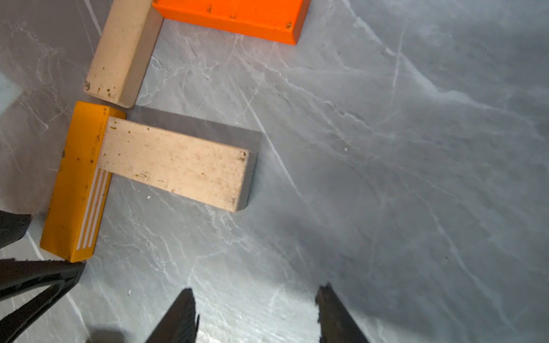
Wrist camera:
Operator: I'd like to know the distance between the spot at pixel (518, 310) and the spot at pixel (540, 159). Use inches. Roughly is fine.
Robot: Roughly 2 in
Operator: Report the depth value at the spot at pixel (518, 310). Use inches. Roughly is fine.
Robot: Roughly 5 in
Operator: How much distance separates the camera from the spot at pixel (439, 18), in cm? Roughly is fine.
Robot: Roughly 13 cm
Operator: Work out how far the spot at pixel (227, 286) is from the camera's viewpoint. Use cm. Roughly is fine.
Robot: Roughly 14 cm
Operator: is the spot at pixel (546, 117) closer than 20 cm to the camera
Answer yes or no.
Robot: Yes
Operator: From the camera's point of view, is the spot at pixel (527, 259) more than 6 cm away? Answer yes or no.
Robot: Yes
